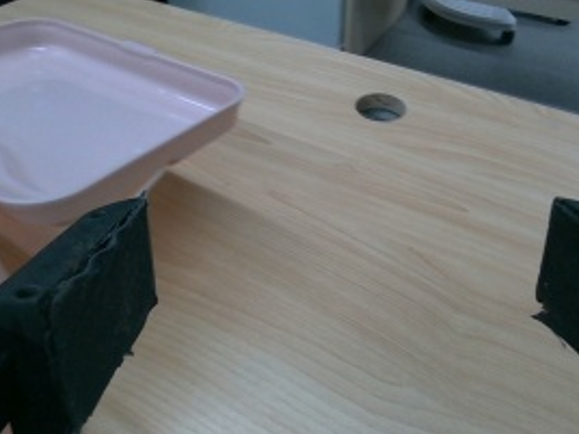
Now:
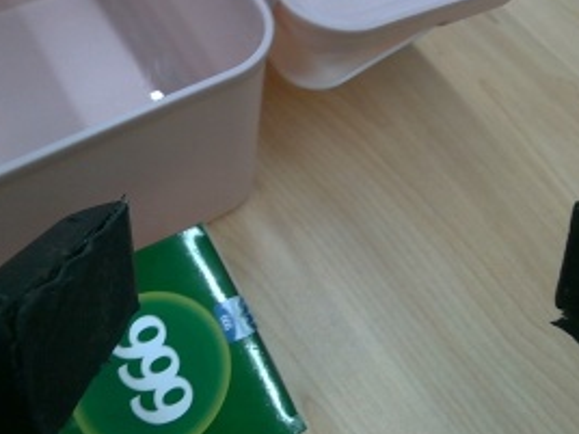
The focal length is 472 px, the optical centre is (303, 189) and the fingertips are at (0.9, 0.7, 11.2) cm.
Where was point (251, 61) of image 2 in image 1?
out of view
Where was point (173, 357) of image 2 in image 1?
out of view
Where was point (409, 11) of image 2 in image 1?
[125, 162]
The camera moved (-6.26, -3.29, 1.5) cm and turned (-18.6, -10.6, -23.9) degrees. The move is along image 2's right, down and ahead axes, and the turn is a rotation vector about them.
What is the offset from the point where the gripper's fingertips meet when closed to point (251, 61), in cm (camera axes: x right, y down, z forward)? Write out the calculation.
Match in image 1: out of view, so can't triangulate
Estimated depth ≈ 16.1 cm
Right of the camera = (x − centre x) × depth / focal length = (251 − 303) × 16.1 / 472 = -1.8 cm
Down from the camera = (y − centre y) × depth / focal length = (61 − 189) × 16.1 / 472 = -4.4 cm
From the fingertips = (right, down, depth) − fingertips = (-1.8, -4.4, 16.1) − (0.9, 0.7, 11.2) = (-2.7, -5.1, 4.9) cm
Is that point where the fingertips would close? no
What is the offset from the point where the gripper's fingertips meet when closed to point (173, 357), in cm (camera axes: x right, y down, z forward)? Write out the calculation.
Match in image 1: out of view, so can't triangulate
Estimated depth ≈ 16.4 cm
Right of the camera = (x − centre x) × depth / focal length = (173 − 303) × 16.4 / 472 = -4.5 cm
Down from the camera = (y − centre y) × depth / focal length = (357 − 189) × 16.4 / 472 = 5.8 cm
From the fingertips = (right, down, depth) − fingertips = (-4.5, 5.8, 16.4) − (0.9, 0.7, 11.2) = (-5.4, 5.1, 5.2) cm
Is that point where the fingertips would close? no
